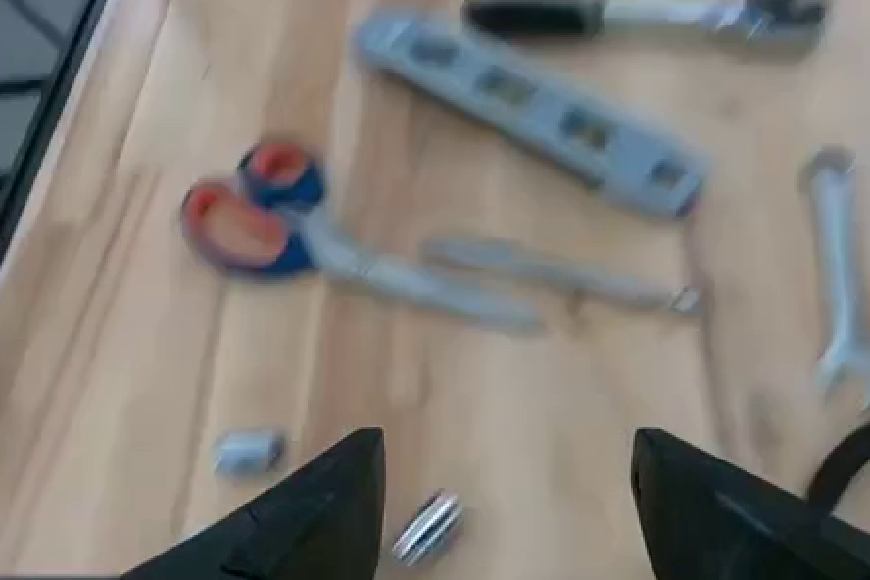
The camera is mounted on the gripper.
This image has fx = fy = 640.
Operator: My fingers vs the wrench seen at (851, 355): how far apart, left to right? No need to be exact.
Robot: Roughly 15 cm to the right.
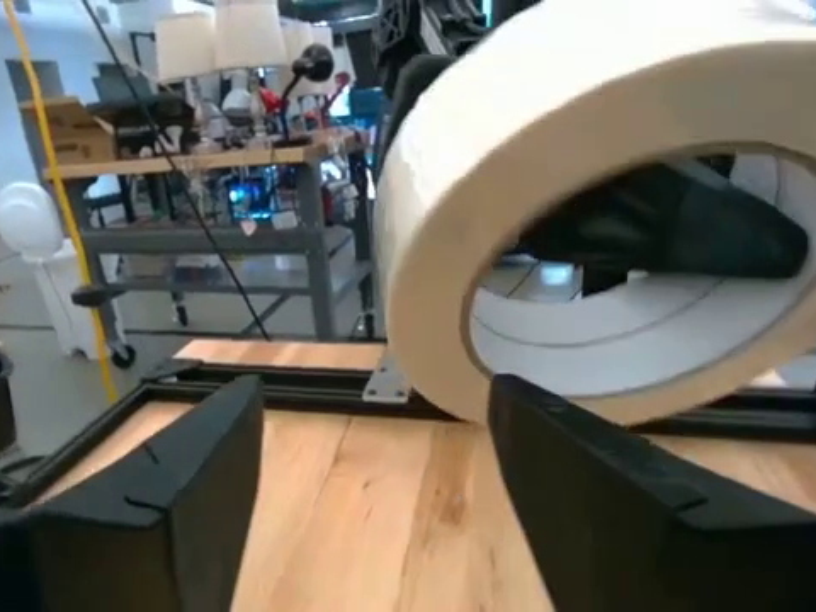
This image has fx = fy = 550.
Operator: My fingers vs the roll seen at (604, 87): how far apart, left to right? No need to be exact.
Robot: Roughly 3 cm to the right.
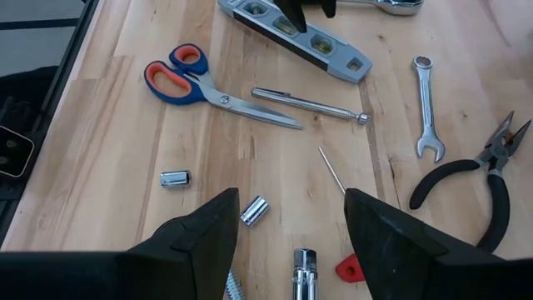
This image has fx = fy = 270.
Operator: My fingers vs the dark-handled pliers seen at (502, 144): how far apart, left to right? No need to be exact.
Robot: Roughly 21 cm to the right.
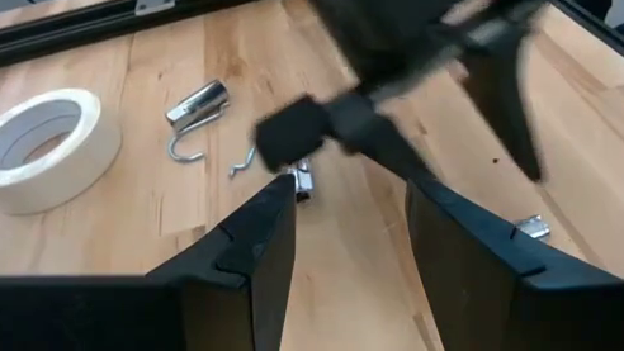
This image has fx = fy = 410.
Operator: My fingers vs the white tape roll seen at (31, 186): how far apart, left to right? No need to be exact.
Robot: Roughly 23 cm to the left.
